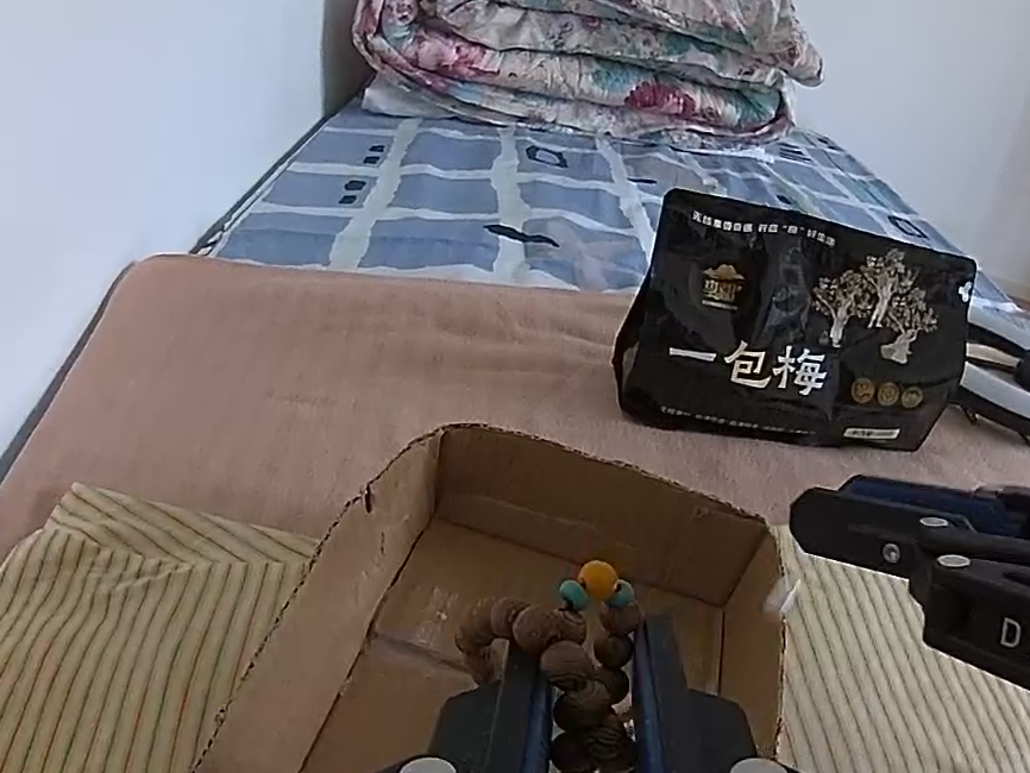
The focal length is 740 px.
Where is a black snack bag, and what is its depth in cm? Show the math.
Pixel: (774, 324)
Edge pixels: (772, 438), (817, 217)
Size in the image = sqrt((817 - 772)^2 + (438 - 217)^2) = 226 px
True size: about 14.8 cm
Distance from the camera = focal length * true size / size in the image = 740 * 14.8 / 226 = 48.5 cm
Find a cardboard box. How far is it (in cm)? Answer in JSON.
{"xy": [477, 511], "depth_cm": 35.6}
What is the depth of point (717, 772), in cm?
8.2
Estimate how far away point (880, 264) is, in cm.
44.3
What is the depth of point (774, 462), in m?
0.469
